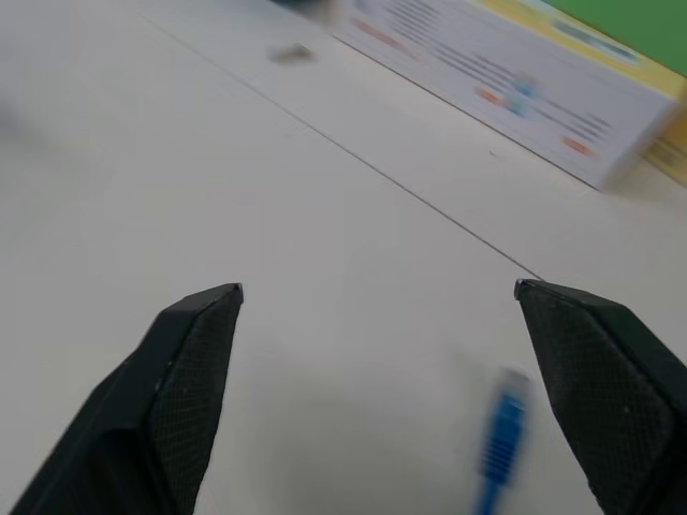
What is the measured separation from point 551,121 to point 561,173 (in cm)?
3.3

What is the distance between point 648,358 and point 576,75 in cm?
23.3

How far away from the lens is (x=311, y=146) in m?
0.23

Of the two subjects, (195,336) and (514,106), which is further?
(514,106)

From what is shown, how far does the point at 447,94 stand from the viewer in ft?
0.94

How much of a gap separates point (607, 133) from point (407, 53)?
0.14 m

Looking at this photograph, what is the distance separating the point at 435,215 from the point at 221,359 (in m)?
0.16

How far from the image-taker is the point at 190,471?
69 mm

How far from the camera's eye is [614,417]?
6.8 cm

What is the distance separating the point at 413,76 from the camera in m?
0.29

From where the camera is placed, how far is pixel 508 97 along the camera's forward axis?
0.27 m

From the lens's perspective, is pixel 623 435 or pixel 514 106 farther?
pixel 514 106

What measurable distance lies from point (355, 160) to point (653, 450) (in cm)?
19.6

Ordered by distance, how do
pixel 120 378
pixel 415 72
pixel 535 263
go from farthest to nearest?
1. pixel 415 72
2. pixel 535 263
3. pixel 120 378

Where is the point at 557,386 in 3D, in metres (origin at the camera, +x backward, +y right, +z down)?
(-0.085, 0.045, 0.026)

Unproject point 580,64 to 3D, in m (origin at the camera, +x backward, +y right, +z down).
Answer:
(-0.239, 0.138, -0.110)

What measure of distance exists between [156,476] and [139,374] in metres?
0.01

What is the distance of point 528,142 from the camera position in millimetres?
273

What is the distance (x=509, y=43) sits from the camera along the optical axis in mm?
252

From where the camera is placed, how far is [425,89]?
0.962 feet

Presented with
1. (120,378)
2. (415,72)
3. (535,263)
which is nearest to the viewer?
(120,378)

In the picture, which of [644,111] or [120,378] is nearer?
[120,378]

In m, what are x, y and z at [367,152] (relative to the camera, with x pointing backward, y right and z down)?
(-0.241, 0.017, -0.059)
